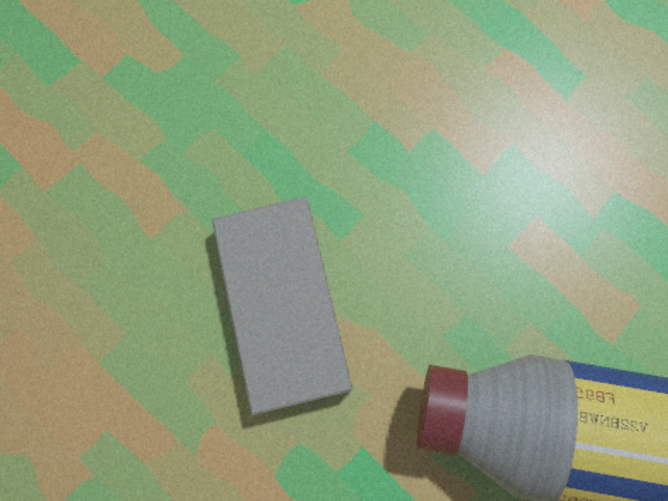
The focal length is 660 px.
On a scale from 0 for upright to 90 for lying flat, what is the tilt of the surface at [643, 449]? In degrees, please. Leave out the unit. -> 89
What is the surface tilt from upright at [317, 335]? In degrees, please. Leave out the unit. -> 90
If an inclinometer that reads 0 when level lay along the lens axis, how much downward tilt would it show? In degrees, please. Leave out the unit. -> 79
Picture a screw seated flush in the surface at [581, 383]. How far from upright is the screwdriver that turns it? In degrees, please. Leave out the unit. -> 44
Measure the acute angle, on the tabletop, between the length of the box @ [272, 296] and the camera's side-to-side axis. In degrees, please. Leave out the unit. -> 77
